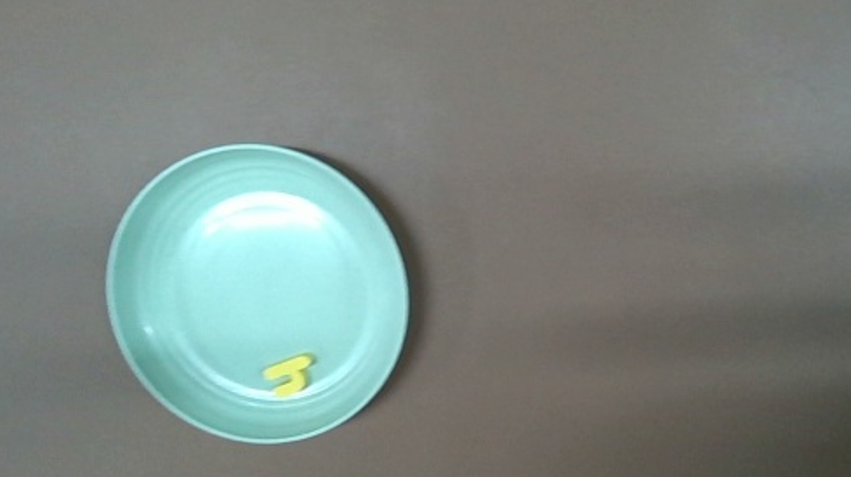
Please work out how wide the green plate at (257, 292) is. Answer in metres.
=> 0.200
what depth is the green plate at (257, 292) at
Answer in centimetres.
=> 46.1
